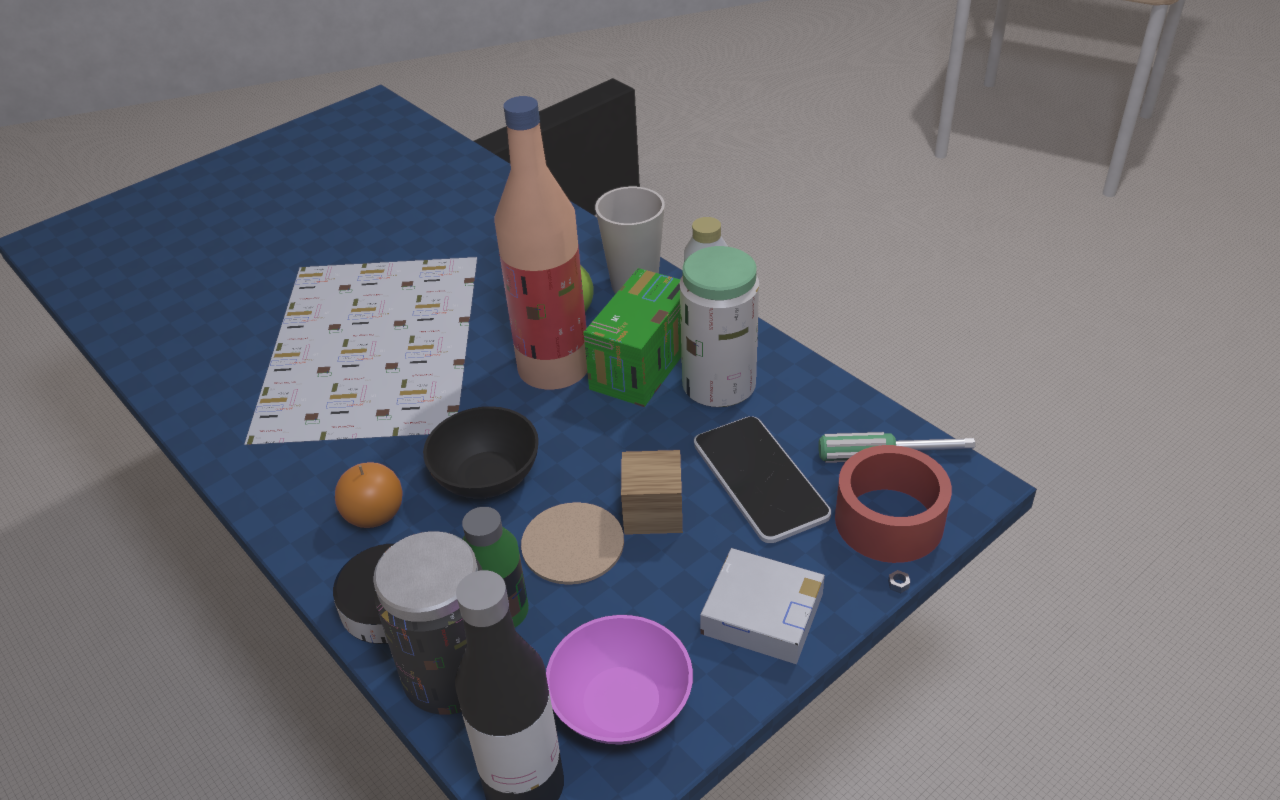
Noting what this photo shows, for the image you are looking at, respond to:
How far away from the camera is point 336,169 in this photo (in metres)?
1.506

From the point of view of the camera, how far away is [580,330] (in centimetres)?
114.0

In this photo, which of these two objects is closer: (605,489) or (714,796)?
(605,489)

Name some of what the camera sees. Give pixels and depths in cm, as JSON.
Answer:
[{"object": "bowl", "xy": [619, 679], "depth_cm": 90.3}, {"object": "jar", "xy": [719, 325], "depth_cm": 105.7}]

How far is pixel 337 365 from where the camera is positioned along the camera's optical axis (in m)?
1.209

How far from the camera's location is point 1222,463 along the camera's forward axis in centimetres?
189.4

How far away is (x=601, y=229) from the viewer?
122.0 centimetres

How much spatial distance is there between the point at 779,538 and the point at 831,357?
46.27 inches

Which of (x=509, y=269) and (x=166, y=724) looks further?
(x=166, y=724)

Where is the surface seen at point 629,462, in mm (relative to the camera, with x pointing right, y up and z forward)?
(-9, -56, 1012)

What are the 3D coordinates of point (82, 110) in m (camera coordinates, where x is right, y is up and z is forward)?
(-1.460, 0.758, 2.977)

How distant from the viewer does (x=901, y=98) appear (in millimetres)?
2847

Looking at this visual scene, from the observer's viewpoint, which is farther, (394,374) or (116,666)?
(116,666)

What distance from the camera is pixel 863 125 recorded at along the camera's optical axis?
2758mm

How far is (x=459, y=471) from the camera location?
1.080m

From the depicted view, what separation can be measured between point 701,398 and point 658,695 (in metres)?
0.335

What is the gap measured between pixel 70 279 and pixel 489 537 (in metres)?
0.769

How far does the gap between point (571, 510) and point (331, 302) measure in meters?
0.438
